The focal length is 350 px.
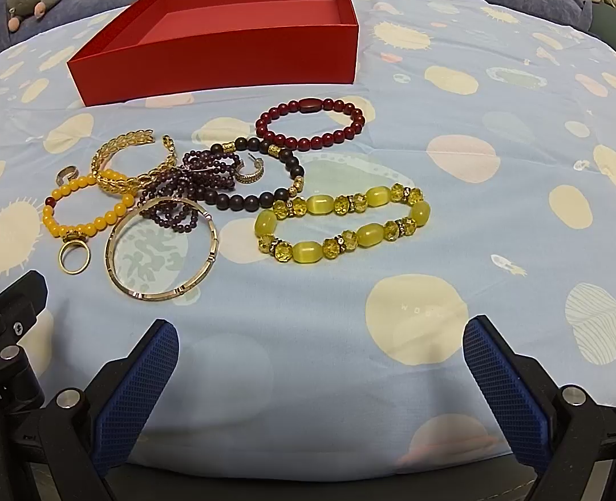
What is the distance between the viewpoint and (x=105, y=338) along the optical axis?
143 mm

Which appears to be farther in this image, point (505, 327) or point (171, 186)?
point (171, 186)

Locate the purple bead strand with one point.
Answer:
(194, 190)

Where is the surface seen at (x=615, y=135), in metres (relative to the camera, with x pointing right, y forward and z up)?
(0.287, 0.224, 0.102)

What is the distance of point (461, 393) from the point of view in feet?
0.41

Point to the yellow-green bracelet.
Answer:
[343, 224]

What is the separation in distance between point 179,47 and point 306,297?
0.20 m

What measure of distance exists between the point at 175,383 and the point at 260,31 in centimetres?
22.1

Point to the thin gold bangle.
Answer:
[161,247]

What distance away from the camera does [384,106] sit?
9.16 inches

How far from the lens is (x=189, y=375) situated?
135 millimetres

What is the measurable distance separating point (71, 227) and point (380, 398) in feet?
0.62

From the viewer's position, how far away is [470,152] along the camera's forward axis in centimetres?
20.4

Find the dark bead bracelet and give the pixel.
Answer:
(263,178)

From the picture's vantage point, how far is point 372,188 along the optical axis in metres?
0.18

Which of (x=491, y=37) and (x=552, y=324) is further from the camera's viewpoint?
(x=491, y=37)

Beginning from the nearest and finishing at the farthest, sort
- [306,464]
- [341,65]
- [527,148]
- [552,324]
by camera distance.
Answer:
[306,464]
[552,324]
[527,148]
[341,65]

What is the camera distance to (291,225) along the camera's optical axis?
17.7 centimetres

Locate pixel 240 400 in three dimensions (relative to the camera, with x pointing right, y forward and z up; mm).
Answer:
(-27, 129, -59)

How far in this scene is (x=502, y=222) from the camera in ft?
0.57

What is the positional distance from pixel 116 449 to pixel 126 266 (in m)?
0.12
